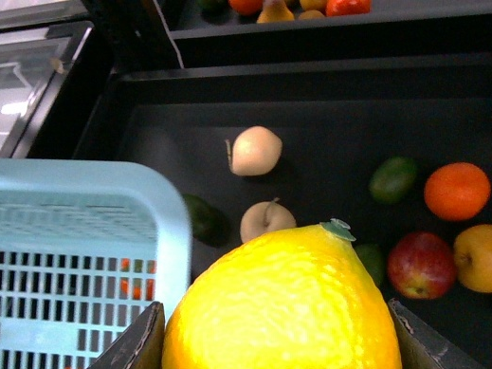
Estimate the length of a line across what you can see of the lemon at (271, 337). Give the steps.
True size ≈ 5.2 cm
Opposite edges: (165, 337), (396, 337)
Size in pixels = 396 - 165 = 231 px
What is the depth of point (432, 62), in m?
0.57
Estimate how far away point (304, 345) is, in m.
0.07
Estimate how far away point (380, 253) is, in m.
0.50
